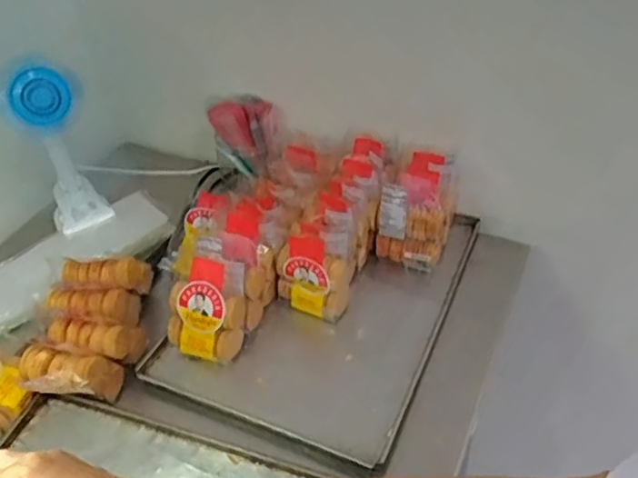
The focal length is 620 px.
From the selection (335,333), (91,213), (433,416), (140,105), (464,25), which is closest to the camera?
(464,25)

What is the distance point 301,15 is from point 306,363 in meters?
0.468

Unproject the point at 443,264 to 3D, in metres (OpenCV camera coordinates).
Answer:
(0.176, 0.037, 0.869)

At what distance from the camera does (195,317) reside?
734 mm

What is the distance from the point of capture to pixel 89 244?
887 millimetres

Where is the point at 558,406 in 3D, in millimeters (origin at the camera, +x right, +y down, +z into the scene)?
(383, 268, 986)

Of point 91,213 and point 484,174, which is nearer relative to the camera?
point 484,174

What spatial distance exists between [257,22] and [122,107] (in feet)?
1.108

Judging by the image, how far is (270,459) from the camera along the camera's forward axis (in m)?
0.648

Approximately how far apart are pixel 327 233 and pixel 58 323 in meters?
0.331

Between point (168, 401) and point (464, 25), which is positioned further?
point (168, 401)

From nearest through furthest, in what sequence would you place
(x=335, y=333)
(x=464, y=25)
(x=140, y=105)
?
(x=464, y=25) < (x=335, y=333) < (x=140, y=105)

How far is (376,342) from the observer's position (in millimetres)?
776

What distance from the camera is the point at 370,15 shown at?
744 millimetres

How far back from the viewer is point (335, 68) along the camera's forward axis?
2.876 feet

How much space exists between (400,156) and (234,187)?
0.879ft

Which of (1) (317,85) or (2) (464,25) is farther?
(1) (317,85)

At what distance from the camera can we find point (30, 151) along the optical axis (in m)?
0.916

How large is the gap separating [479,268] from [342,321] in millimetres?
230

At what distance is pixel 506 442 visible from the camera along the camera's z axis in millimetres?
1023

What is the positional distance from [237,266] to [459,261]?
0.321 meters

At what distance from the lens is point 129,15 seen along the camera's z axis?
100.2cm

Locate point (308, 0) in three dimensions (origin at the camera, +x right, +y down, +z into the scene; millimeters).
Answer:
(-14, -316, 816)
